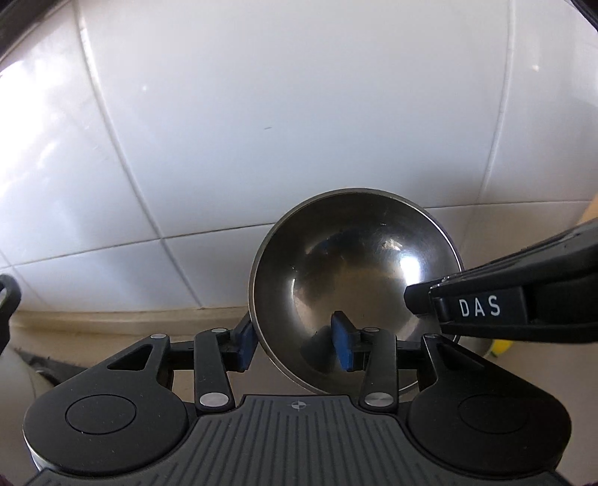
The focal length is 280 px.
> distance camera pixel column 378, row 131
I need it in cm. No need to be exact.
approximately 20 cm
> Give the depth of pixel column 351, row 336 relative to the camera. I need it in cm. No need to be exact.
approximately 10 cm
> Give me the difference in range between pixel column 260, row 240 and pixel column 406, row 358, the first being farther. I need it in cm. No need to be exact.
approximately 19 cm
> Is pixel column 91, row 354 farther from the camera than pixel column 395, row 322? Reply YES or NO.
YES
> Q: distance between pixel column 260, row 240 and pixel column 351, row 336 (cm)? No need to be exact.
approximately 19 cm
